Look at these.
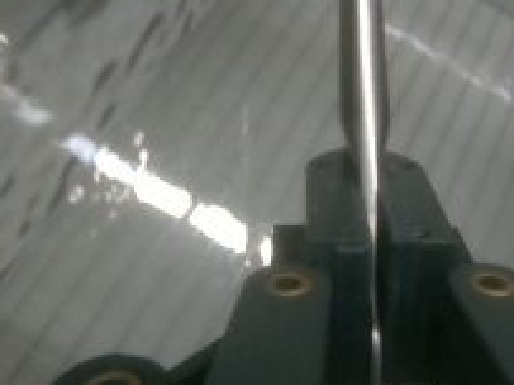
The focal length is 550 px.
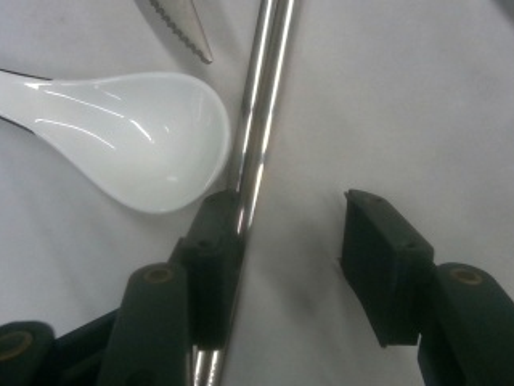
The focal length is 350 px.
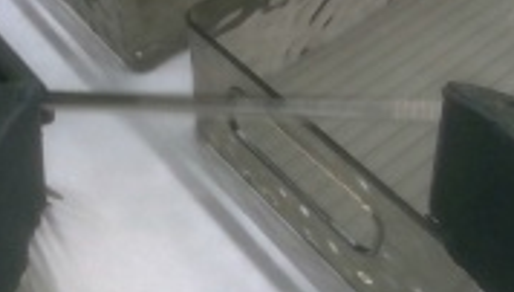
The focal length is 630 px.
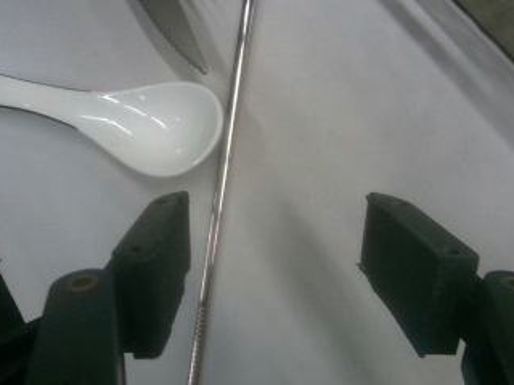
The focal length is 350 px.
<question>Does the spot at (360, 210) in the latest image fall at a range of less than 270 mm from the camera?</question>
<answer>yes</answer>
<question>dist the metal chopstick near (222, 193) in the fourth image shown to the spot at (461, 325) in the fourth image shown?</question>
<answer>103 mm</answer>
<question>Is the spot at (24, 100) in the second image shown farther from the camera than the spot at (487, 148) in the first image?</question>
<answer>no</answer>
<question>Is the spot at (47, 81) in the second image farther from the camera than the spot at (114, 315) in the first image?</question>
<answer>no</answer>
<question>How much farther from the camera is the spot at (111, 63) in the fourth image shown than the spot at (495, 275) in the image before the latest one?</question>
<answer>72 mm</answer>
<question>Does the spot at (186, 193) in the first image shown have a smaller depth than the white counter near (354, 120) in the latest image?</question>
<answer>no</answer>
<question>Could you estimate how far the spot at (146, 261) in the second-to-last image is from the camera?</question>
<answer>277 mm</answer>
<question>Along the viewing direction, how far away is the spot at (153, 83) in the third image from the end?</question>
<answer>107 mm</answer>
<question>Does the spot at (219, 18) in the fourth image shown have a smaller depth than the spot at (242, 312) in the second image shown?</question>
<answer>no</answer>
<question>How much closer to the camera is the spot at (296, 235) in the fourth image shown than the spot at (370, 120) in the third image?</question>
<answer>181 mm</answer>
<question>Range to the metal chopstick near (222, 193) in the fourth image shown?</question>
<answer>152 mm</answer>
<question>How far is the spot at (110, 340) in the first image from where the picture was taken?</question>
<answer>170 mm</answer>
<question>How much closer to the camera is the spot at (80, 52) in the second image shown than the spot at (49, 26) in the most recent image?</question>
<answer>48 mm</answer>
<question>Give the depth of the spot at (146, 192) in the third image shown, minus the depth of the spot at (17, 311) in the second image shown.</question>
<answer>176 mm</answer>
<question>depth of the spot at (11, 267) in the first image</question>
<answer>172 mm</answer>
